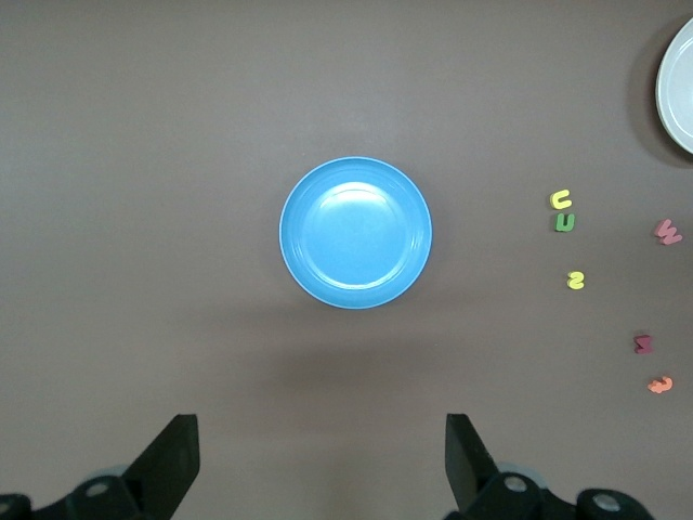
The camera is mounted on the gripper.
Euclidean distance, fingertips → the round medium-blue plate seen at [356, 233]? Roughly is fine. Looks like 41 cm.
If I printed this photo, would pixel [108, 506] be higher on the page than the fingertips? No.
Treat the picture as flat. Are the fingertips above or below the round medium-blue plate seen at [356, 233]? The fingertips appear below the round medium-blue plate seen at [356, 233] in the picture.
